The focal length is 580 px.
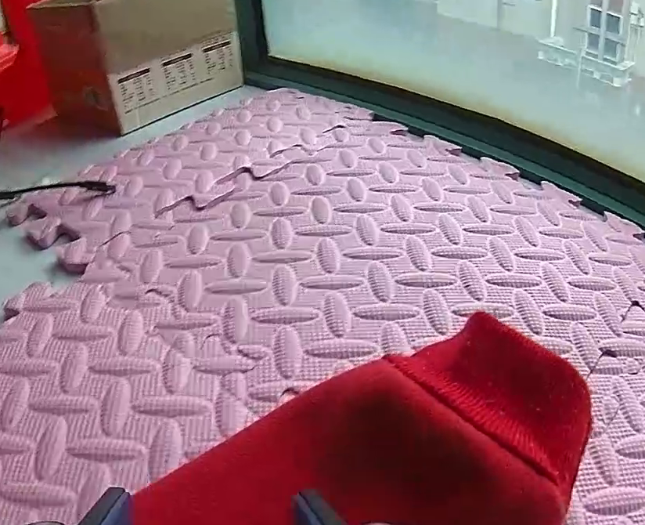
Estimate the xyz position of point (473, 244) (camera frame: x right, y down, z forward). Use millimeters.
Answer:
(97, -14, 365)

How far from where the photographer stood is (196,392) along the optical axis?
265 millimetres

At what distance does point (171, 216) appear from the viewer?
1.308 feet

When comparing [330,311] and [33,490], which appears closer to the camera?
[33,490]

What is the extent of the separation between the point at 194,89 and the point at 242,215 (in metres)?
0.270

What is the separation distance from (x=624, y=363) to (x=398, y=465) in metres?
0.176

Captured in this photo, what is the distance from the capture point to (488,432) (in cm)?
17.5

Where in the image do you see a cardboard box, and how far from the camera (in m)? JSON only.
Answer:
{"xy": [140, 46], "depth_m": 0.527}

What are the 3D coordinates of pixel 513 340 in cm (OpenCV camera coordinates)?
(6.8, 2.5, 19.9)

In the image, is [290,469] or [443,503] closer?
[443,503]

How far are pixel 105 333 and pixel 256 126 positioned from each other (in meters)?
0.280

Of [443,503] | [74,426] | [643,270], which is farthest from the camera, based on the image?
[643,270]

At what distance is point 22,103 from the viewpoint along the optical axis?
597 mm

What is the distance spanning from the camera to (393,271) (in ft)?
1.118

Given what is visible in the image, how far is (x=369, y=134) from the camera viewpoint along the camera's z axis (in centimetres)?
50.3

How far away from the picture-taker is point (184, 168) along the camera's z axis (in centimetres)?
45.3

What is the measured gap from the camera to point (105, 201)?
1.365 ft

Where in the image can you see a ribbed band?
[491, 391]

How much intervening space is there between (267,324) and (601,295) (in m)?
0.203
